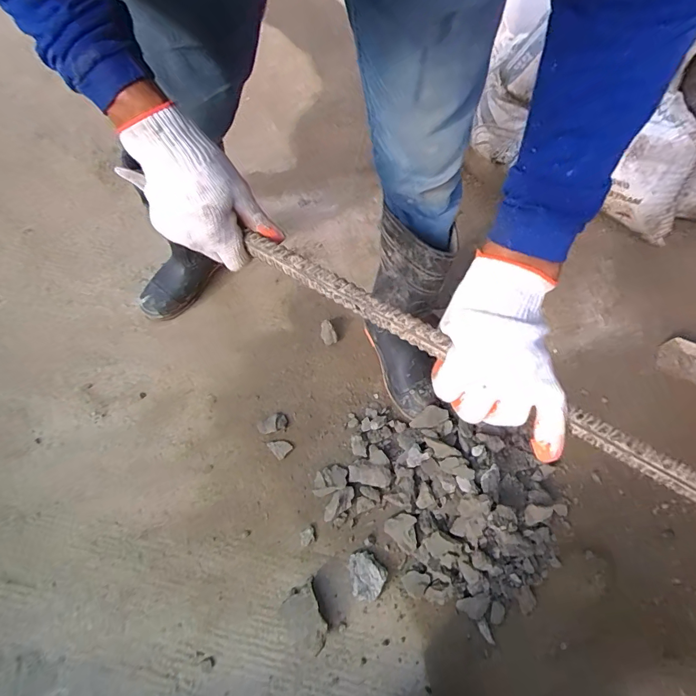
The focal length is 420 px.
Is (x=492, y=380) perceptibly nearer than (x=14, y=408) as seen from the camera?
Yes

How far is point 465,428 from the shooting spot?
838 mm

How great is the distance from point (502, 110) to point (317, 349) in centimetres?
74.5

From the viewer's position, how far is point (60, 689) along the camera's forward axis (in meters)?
0.684

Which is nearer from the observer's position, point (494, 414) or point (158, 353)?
point (494, 414)

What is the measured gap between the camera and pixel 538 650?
2.427 ft

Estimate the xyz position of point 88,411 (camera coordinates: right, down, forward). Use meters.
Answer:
(-0.546, 0.133, 0.876)

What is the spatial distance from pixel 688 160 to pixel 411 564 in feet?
3.656

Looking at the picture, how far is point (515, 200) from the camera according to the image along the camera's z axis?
33.0 cm

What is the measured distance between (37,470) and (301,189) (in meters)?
0.907

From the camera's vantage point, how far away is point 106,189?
110.6 cm

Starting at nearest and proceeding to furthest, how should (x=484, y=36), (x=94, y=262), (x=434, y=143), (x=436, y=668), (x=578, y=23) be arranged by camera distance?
(x=578, y=23), (x=484, y=36), (x=434, y=143), (x=436, y=668), (x=94, y=262)

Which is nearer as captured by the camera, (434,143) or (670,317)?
(434,143)

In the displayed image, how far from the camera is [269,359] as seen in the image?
942mm

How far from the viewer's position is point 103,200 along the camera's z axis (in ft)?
3.587

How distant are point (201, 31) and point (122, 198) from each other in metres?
0.746

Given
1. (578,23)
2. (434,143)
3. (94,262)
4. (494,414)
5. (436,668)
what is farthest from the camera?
(94,262)

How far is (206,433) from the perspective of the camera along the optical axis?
87.7cm

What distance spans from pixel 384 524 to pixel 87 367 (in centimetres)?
71.5

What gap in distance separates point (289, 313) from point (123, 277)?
411 millimetres

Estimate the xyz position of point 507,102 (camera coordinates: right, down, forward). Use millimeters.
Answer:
(387, -596, 1009)

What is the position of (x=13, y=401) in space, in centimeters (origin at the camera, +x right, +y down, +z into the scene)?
(-70.9, 11.4, 88.2)

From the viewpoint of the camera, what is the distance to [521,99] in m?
0.985
